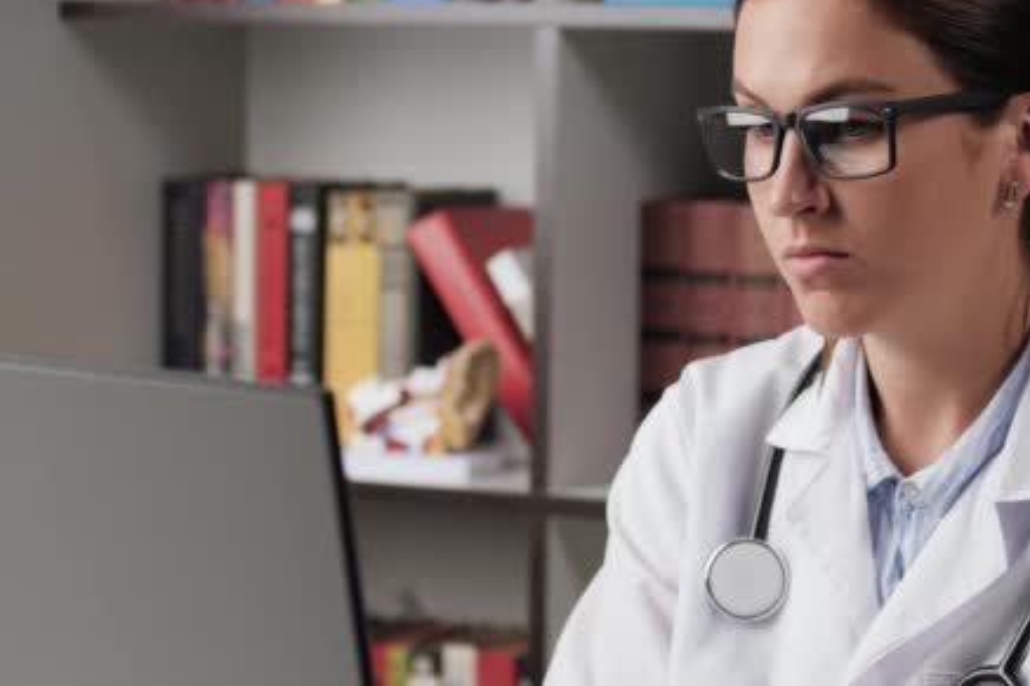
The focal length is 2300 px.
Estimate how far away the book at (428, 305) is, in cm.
273.6
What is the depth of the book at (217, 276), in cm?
278.9
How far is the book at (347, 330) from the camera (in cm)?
270.9
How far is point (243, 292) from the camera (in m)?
2.758
